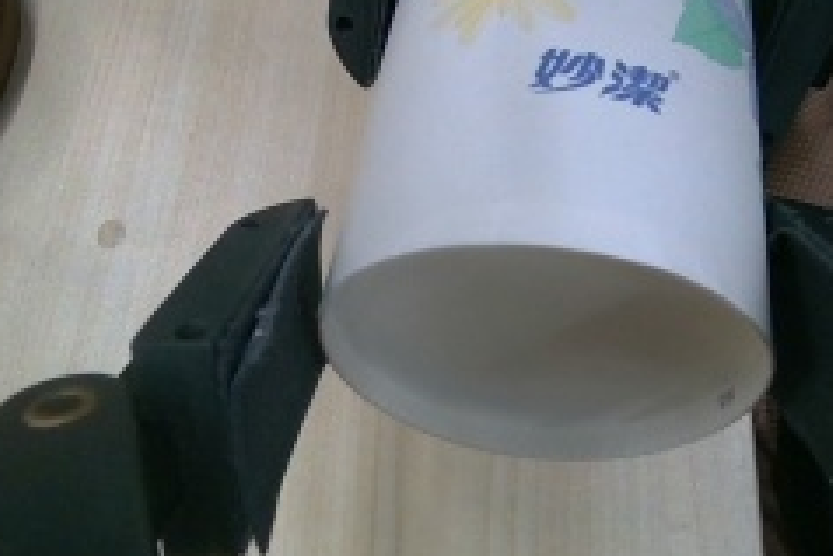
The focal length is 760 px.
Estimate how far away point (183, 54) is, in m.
0.188
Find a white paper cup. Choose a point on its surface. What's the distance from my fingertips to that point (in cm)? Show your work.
Where the fingertips would meet: at (531, 253), depth ≈ 11.4 cm
White paper cup: at (544, 305), depth ≈ 8.4 cm
Forward = object depth − fingertip depth = 8.4 − 11.4 = -3.0 cm
Right of the fingertips ≈ -0.1 cm
Down from the fingertips ≈ 0.4 cm
Total distance = √(forward² + right² + down²) = √((-3.0)² + (-0.1)² + 0.4²) = 3.0 cm
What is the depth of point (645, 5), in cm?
8.8
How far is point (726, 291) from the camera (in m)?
0.077
